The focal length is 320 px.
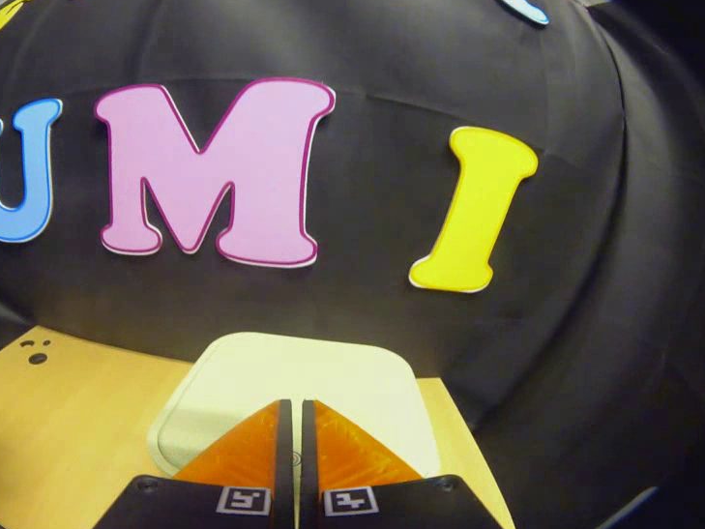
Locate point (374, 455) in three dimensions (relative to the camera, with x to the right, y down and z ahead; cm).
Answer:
(1.1, 7.4, 8.9)

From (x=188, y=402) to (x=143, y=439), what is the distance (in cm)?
35.7

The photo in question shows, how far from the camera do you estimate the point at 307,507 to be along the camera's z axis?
0.059 metres

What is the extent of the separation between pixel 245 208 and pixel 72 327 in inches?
22.78

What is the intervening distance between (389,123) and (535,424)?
0.801 meters

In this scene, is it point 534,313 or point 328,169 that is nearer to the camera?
point 328,169

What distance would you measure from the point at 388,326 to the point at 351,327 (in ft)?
0.223

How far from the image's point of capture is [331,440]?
0.325ft

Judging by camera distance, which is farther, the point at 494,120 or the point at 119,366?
the point at 119,366

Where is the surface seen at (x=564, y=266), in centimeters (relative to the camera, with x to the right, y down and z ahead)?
(44.5, 0.0, 53.4)

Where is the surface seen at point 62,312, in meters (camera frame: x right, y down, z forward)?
(-0.645, 0.122, 0.463)

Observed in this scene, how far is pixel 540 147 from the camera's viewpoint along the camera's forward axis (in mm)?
415

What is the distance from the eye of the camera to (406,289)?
1.679 feet

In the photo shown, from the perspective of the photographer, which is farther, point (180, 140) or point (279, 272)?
point (279, 272)

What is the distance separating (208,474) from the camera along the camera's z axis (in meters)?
0.066

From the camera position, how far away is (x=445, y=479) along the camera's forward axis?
0.065 metres

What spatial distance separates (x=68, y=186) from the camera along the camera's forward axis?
0.325m

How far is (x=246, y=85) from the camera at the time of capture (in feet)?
1.057

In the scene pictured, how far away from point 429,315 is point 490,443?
0.533 meters

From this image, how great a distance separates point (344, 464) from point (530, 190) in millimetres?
521

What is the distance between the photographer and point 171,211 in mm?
381
